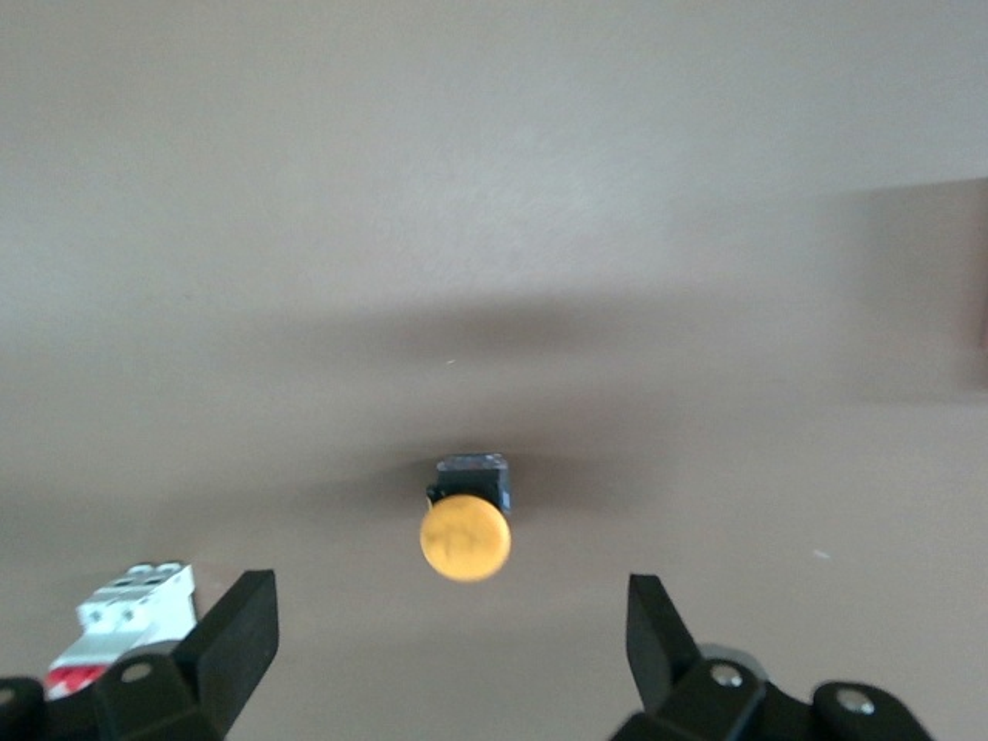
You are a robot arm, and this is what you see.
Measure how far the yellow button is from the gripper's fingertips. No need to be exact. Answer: 10 centimeters
